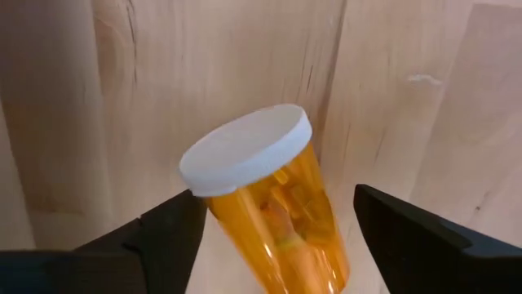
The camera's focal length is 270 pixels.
Q: Find the offset of the white cap from the fingertip point, expressed in the gripper frame. Roughly is fine.
A: Left by 0 inches, up by 1 inch and back by 1 inch.
